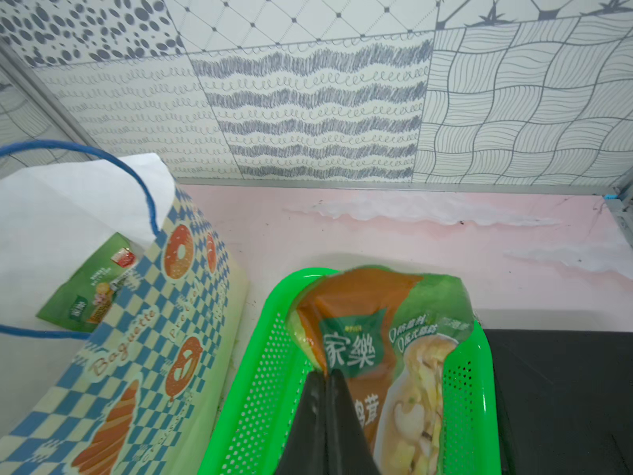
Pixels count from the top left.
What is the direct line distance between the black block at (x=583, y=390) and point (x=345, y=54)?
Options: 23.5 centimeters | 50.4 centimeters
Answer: 50.4 centimeters
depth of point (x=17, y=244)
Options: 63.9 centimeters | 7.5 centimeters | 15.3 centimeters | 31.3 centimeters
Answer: 31.3 centimeters
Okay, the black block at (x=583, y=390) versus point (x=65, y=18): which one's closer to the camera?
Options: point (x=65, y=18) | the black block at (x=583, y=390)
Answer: the black block at (x=583, y=390)
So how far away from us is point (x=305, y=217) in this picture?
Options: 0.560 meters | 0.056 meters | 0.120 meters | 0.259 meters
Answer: 0.560 meters
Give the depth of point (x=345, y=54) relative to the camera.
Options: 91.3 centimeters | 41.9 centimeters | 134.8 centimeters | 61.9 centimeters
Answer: 41.9 centimeters
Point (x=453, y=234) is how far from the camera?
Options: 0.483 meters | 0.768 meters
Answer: 0.483 meters
